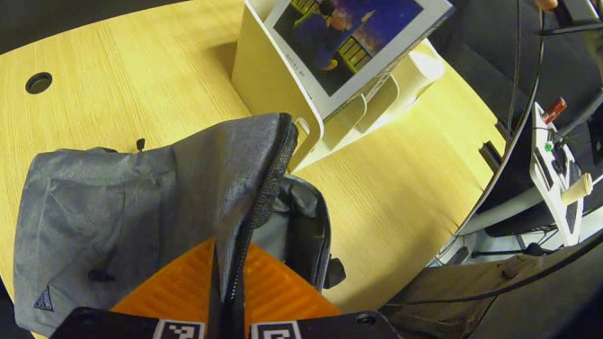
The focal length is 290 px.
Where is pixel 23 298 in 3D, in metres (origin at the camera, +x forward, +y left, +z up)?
(0.191, 0.307, -0.206)

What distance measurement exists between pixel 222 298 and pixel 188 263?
0.03m

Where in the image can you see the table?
[117, 59]

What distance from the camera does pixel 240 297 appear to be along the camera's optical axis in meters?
0.09

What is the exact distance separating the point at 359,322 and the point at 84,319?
80mm

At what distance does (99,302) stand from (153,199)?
16.6 cm

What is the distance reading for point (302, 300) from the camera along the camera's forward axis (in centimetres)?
9.4

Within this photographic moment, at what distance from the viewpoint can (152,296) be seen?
3.22 inches

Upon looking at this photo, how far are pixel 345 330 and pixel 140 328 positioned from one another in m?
0.06

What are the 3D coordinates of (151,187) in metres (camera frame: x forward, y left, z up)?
(0.314, 0.179, -0.030)

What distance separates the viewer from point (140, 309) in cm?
7.3

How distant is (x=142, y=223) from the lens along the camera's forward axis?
29.8 cm

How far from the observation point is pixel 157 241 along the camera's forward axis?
0.29 metres

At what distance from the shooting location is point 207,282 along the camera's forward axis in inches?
3.86

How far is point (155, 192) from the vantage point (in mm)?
313
